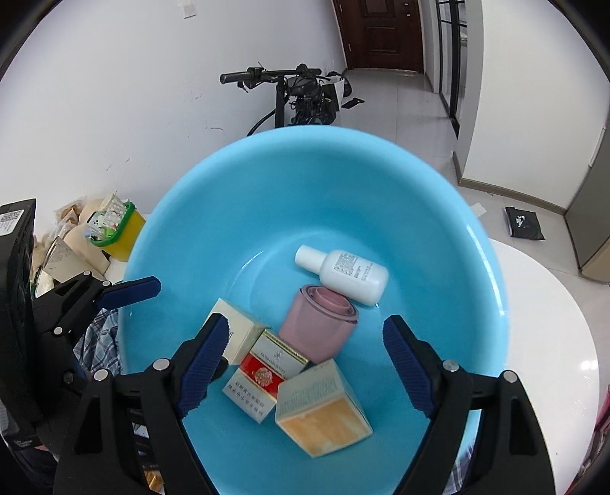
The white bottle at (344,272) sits 19.1 cm from the camera.
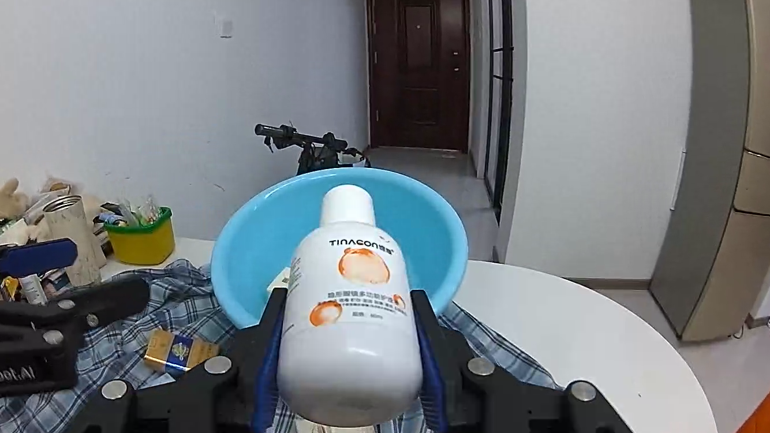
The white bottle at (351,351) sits 7.6 cm from the camera.
